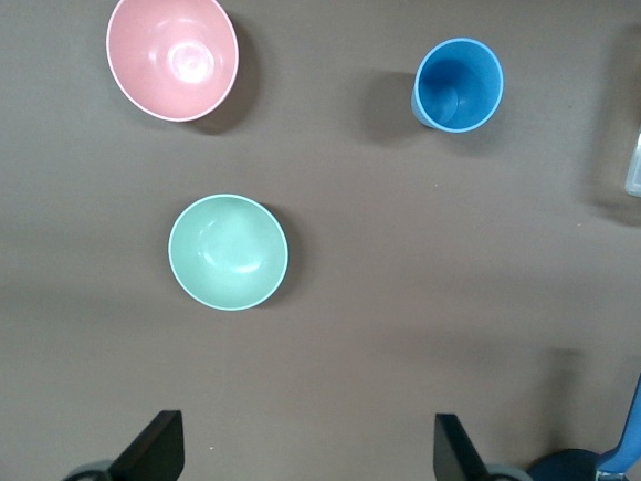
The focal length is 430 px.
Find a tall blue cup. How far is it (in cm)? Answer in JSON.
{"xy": [456, 94], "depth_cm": 49.5}
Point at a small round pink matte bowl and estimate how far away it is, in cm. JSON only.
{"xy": [172, 49], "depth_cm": 47.5}
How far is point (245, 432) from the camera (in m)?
0.603
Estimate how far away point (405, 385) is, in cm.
58.9
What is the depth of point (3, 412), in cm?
59.1
